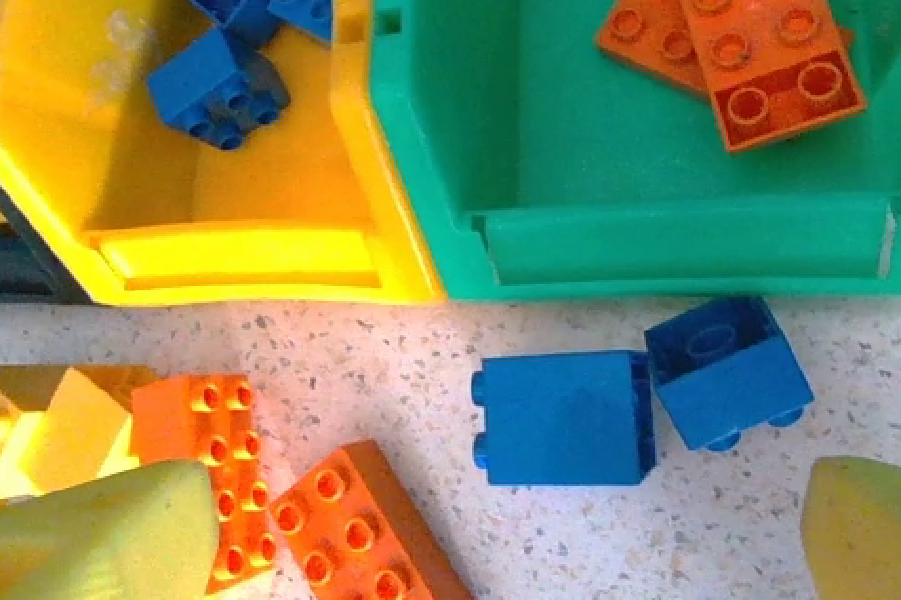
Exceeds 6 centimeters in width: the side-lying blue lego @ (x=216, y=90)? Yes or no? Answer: no
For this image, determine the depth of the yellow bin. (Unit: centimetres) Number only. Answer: 25.1
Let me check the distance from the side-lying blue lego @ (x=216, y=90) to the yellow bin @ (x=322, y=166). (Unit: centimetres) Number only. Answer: 4.1
